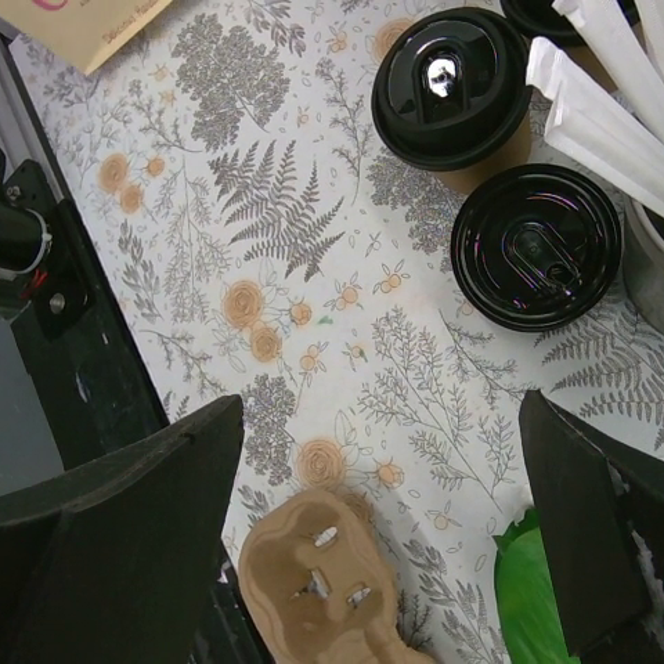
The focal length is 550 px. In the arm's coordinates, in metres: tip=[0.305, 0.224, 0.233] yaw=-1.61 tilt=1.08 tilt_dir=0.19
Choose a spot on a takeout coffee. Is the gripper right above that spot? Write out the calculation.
Takeout coffee: at (448, 90)
Where the gripper would land: (518, 418)
Offset right in the image ≈ -0.009 m
Offset up in the image ≈ 0.165 m
Image right, in the arm's axes = (cos(yaw), sin(yaw)) = (cos(-1.61), sin(-1.61)) = (-0.039, -0.999)
Image up, in the arm's axes = (-sin(yaw), cos(yaw)) = (0.999, -0.039)
Move = offset right · image right + offset up · image up = -0.009 · (-0.039, -0.999) + 0.165 · (0.999, -0.039) = (0.165, 0.003) m
Target = tip + move = (0.305, 0.224) + (0.165, 0.003) = (0.470, 0.227) m
Length of the move = √(0.165² + 0.003²) = 0.165 m
Lined up (within 0.02 m)? 0.165 ≥ 0.02, so no
